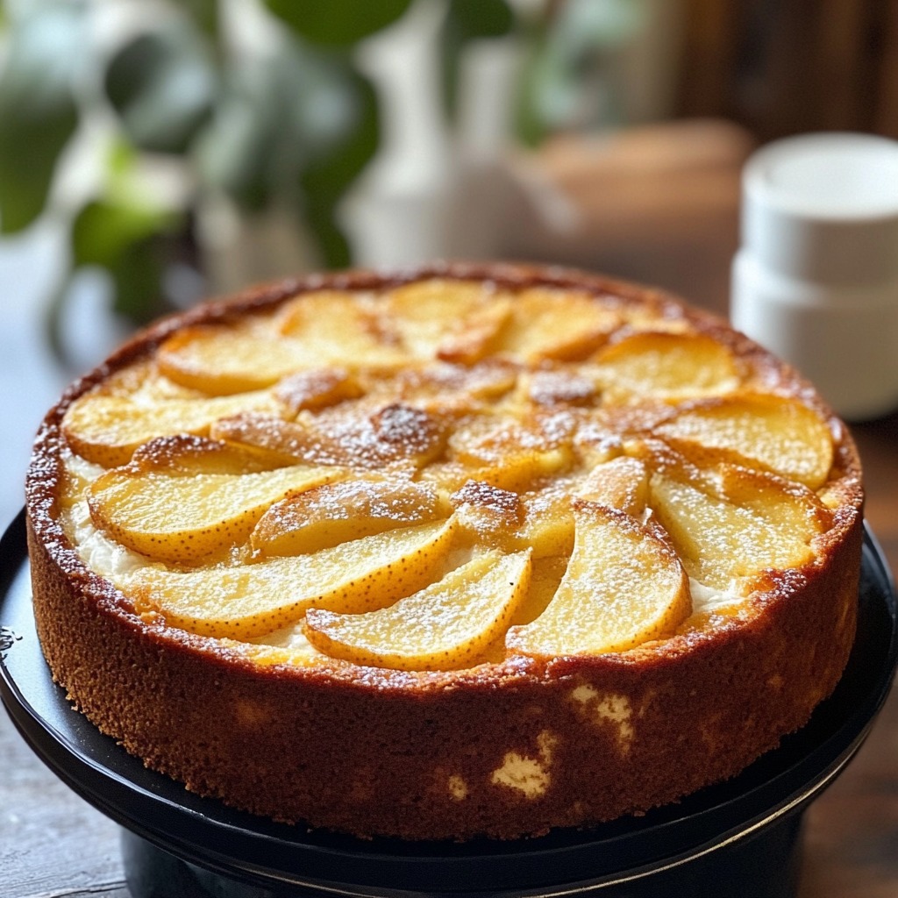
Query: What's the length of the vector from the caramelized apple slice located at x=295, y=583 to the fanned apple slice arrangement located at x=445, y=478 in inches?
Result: Around 2.7 in
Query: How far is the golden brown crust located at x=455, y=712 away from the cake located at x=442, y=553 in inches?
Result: Around 2.4 in
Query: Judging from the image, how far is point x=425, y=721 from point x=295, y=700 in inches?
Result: Around 1.4 in
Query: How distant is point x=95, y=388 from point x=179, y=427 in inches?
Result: Around 1.9 in
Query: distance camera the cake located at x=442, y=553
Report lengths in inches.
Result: Around 22.2 in
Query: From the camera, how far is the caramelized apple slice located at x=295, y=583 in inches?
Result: Around 21.7 in
